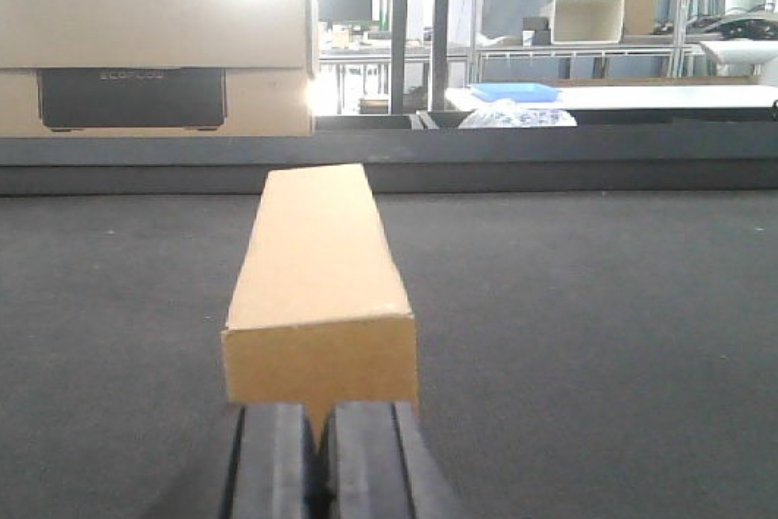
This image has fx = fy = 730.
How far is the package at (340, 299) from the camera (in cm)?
20.8
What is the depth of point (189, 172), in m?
0.946
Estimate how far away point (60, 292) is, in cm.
63.8
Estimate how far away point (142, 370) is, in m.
0.499
